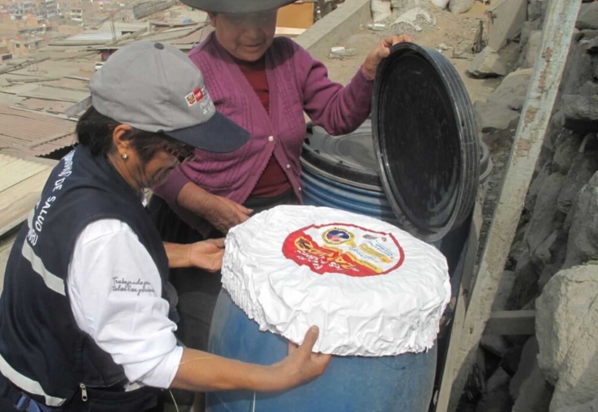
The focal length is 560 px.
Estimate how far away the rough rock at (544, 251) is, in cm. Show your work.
Edges: (559, 230), (537, 264)
Physical size ≈ 20.1 cm
Size in pixels = √((559 − 537)² + (264 − 230)²) = 40 px
Distance from the camera = focal length × physical size ÷ size in pixels = 560 × 20.1 ÷ 40 = 281.4 cm
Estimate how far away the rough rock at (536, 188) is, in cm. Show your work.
Edges: (549, 161), (524, 209)
Physical size ≈ 33.4 cm
Size in pixels = √((549 − 524)² + (209 − 161)²) = 54 px
Distance from the camera = focal length × physical size ÷ size in pixels = 560 × 33.4 ÷ 54 = 346.4 cm
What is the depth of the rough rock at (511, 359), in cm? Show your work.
Edges: (520, 345), (510, 376)
Physical size ≈ 16.9 cm
Size in pixels = √((520 − 510)² + (376 − 345)²) = 33 px
Distance from the camera = focal length × physical size ÷ size in pixels = 560 × 16.9 ÷ 33 = 286.8 cm
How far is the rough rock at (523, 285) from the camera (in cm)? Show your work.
Edges: (526, 253), (512, 309)
Physical size ≈ 31.1 cm
Size in pixels = √((526 − 512)² + (309 − 253)²) = 58 px
Distance from the camera = focal length × physical size ÷ size in pixels = 560 × 31.1 ÷ 58 = 300.3 cm
